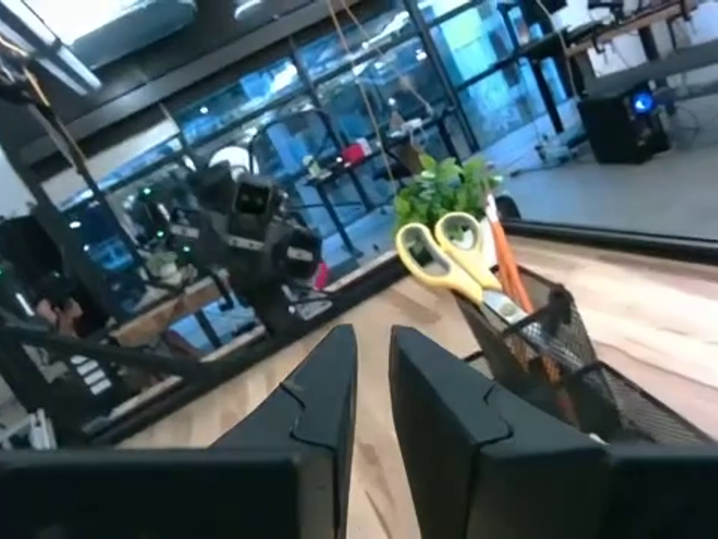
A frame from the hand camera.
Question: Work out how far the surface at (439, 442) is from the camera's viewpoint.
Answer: I'd estimate 74 mm.

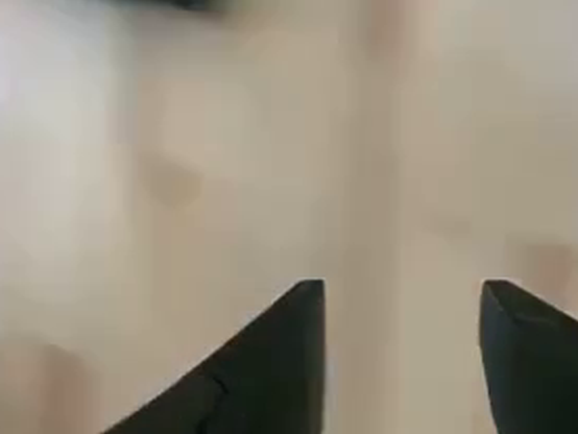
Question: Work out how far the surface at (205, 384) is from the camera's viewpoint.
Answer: I'd estimate 71 mm.

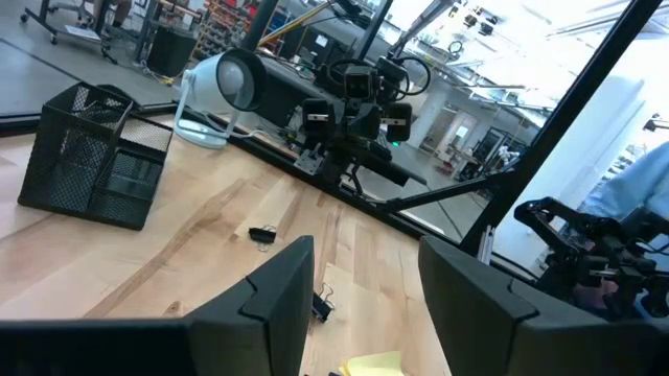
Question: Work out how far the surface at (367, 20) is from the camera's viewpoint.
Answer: I'd estimate 1274 mm.

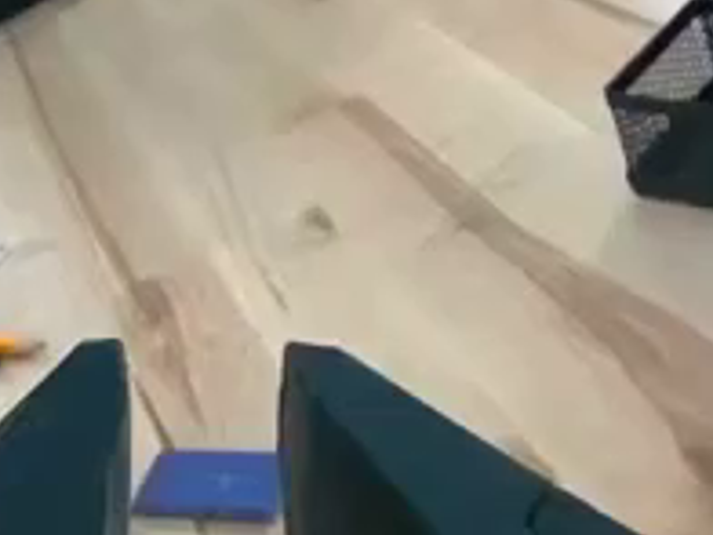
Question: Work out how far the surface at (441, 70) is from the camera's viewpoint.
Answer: I'd estimate 476 mm.

